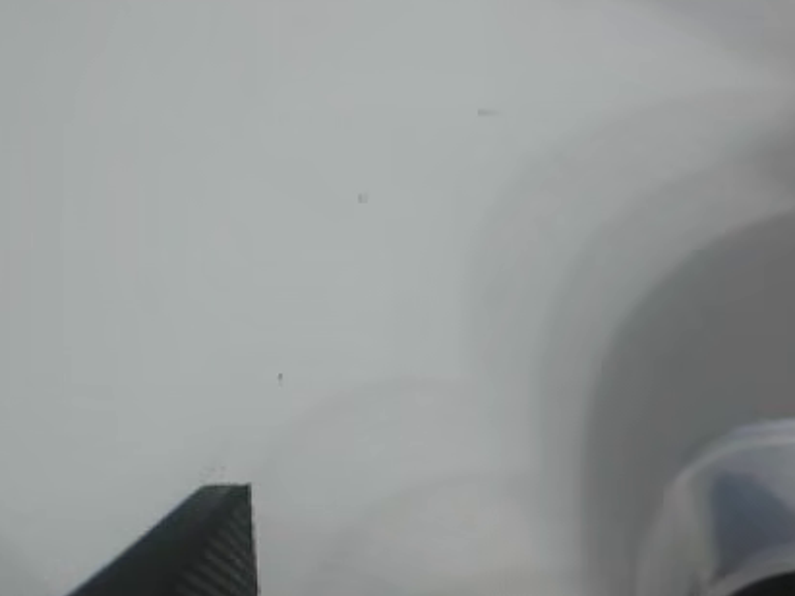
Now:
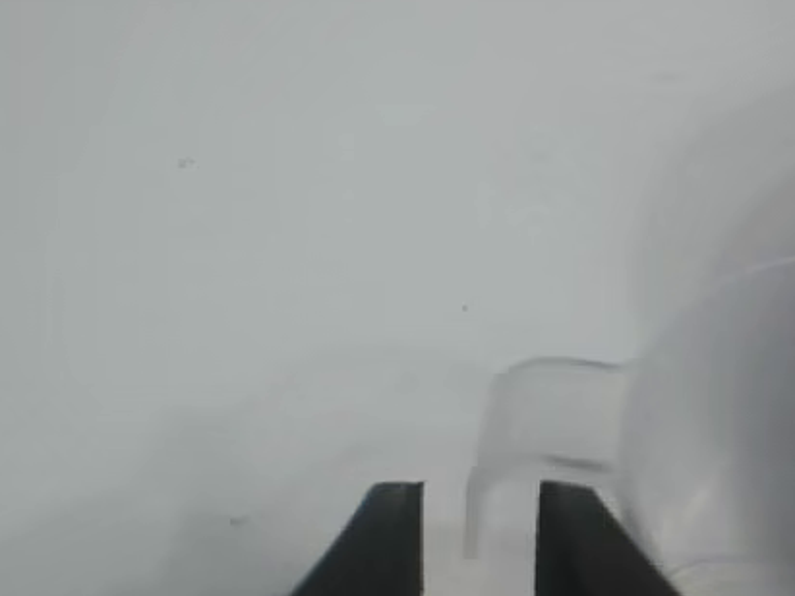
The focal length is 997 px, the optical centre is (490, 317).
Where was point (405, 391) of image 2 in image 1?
[223, 473]
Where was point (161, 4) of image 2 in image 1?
out of view
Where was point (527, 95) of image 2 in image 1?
[347, 132]
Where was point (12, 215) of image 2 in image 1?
out of view
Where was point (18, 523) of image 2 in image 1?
out of view
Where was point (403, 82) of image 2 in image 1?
[208, 118]
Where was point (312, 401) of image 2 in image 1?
[110, 492]
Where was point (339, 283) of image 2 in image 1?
[140, 349]
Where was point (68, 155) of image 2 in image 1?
out of view
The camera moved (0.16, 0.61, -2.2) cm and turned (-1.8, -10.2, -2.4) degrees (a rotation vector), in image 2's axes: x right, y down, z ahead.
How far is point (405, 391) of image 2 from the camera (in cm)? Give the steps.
Match in image 1: (223, 473)
Lens distortion: small
Without the rotation = (223, 473) rotated by (1.8, 10.2, 2.4) degrees = (402, 429)
Parallax in y = 429 - 391 = 38 px
Pixels from centre = 429 - 317 = 112 px
Depth = (focal length * move down - pixels from centre * move ahead) / parallax = (997 * 0.61 - 112 * (-2.2)) / 38 = (608.17 - (-246.4)) / 38 = 854.57 / 38 = 22.5 cm
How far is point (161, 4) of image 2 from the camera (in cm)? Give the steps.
Match in image 1: out of view, so can't triangulate
Depth by eye ≈ 33.2 cm
